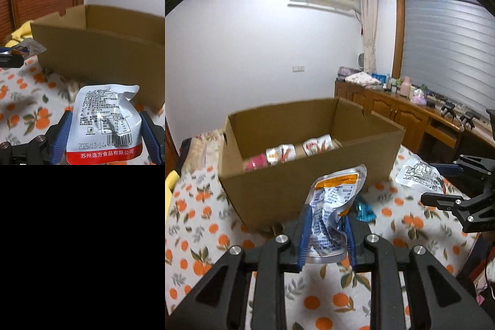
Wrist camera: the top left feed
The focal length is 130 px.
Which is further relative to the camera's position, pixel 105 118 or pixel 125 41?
pixel 125 41

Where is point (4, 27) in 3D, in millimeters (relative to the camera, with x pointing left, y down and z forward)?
(567, -366, 740)

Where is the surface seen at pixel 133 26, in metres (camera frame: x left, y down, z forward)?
(-0.149, -0.171, 0.348)

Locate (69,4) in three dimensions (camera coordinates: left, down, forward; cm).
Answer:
(16.3, -76.0, 113.6)

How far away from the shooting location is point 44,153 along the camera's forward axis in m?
0.071

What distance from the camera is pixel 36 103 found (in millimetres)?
245

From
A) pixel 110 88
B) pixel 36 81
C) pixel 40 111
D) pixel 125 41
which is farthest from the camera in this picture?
pixel 36 81

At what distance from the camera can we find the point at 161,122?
0.188 metres

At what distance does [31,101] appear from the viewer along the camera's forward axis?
248 millimetres

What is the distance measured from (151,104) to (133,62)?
9.1cm

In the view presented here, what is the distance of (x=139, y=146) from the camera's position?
0.093 m

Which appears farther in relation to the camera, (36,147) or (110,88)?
(110,88)

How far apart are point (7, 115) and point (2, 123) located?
1.9 centimetres

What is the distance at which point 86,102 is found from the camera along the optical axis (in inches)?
4.75

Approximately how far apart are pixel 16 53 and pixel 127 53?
0.156 m

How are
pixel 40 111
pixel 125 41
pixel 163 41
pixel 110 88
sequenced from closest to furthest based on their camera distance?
1. pixel 110 88
2. pixel 125 41
3. pixel 40 111
4. pixel 163 41

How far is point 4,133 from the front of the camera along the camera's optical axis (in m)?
0.194

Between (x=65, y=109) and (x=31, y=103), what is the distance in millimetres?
73

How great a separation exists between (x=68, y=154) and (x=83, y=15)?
419mm

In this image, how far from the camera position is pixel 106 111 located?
0.107 metres

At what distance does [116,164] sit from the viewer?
15.0 cm

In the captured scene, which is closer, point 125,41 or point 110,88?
point 110,88

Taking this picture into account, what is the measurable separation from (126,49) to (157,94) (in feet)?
0.295
